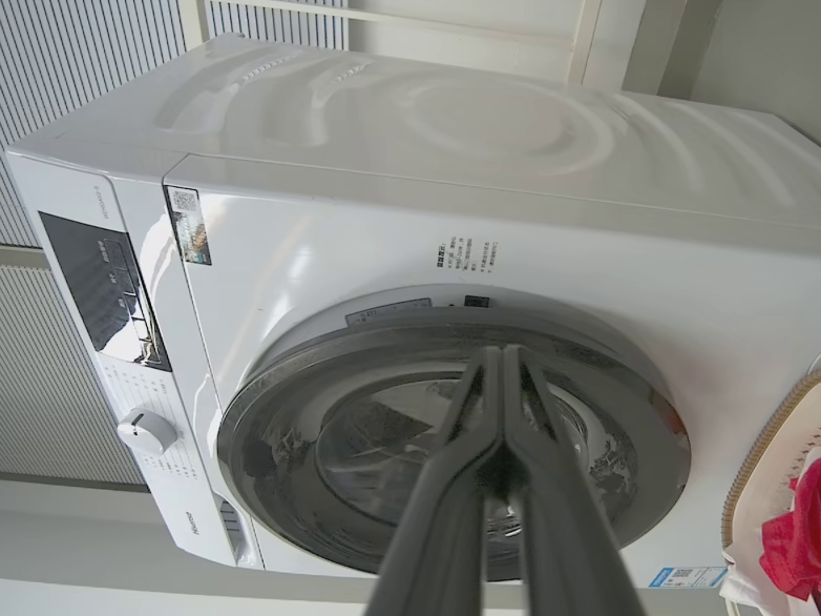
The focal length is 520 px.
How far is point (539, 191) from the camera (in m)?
0.434
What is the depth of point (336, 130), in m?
0.479
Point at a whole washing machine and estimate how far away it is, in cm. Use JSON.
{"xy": [325, 218], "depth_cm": 39.0}
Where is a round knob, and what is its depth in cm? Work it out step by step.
Pixel: (148, 435)
Edge pixels: (123, 419), (169, 445)
Size in pixels = sqrt((169 - 123)**2 + (445 - 419)**2) = 53 px
True size ~ 5.0 cm
Distance = focal length * true size / size in pixels = 520 * 5.0 / 53 = 49.1 cm
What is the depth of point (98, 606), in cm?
171.9
